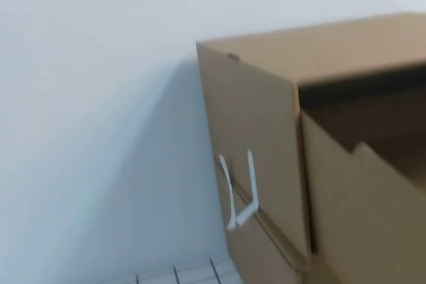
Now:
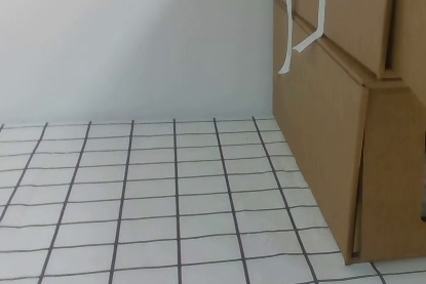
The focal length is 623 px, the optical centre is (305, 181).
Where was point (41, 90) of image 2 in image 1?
[8, 274]
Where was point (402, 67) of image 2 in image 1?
[326, 256]
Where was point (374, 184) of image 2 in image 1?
out of view
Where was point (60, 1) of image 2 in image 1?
[16, 194]
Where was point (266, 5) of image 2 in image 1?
[206, 163]
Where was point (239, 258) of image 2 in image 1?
out of view
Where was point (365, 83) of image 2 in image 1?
[298, 268]
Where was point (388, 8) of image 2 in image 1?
[305, 207]
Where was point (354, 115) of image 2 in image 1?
out of view
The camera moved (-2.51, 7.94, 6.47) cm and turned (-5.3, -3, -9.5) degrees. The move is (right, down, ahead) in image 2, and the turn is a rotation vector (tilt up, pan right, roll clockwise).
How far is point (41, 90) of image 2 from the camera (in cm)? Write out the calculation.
In image 1: (8, 274)
Lens distortion: small
With the camera's turn undone = (8, 274) rotated by (5.3, 3, 9.5) degrees = (42, 168)
Parallax in y = 168 - 90 = 78 px
Pixels from centre = 168 - 181 = -13 px
Depth = (focal length · move down - pixels from centre · move ahead) / parallax = (623 · 7.94 - (-13) · 6.47) / 78 = (4946.62 - (-84.11)) / 78 = 5030.73 / 78 = 64.5 cm
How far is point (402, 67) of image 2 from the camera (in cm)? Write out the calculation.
In image 1: (326, 256)
Lens distortion: small
With the camera's turn undone = (326, 256) rotated by (5.3, 3, 9.5) degrees = (350, 204)
Parallax in y = 204 - 67 = 137 px
Pixels from centre = 204 - 181 = 23 px
Depth = (focal length · move down - pixels from centre · move ahead) / parallax = (623 · 7.94 - 23 · 6.47) / 137 = (4946.62 - 148.81) / 137 = 4797.81 / 137 = 35.0 cm
